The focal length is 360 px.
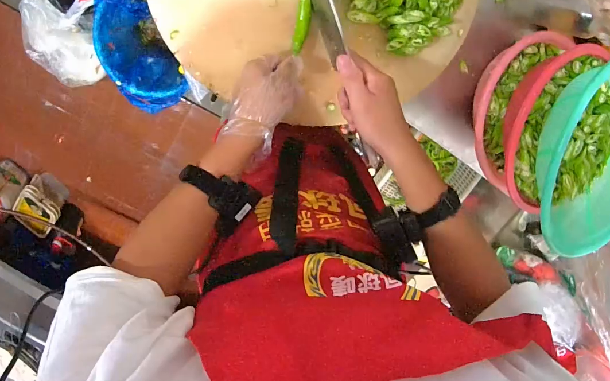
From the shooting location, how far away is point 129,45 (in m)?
0.883

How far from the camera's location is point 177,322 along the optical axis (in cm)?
26.7

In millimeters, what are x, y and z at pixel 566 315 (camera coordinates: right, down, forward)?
(625, 324, 636)

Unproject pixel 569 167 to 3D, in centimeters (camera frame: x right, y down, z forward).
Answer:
(37.6, -1.5, 39.9)

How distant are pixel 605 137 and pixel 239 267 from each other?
548mm

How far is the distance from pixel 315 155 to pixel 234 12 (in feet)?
0.882

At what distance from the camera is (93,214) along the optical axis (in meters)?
1.488

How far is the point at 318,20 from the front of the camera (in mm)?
418

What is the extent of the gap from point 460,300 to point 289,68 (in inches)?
13.36

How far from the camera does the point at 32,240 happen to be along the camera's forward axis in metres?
1.223

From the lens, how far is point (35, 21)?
817 millimetres

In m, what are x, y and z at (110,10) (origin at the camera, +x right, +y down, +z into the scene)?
(-0.556, -0.506, 0.808)

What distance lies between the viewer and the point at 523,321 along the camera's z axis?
0.261 meters

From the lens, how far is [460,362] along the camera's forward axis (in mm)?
232

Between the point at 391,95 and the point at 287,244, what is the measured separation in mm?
202

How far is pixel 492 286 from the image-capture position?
346 millimetres
